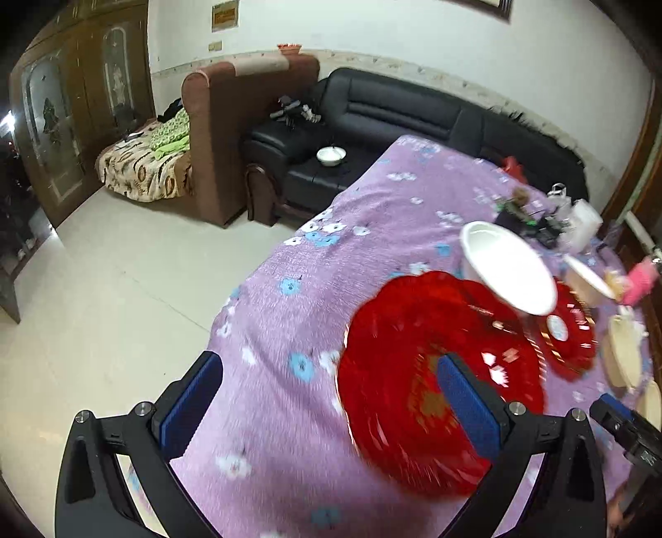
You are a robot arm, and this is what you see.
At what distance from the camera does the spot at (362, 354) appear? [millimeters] 191 mm
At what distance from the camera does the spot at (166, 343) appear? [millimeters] 942 mm
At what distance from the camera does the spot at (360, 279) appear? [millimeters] 268 mm
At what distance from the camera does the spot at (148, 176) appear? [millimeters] 1225 mm
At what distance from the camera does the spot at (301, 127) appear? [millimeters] 1153 mm
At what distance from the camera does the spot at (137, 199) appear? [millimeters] 1412 mm
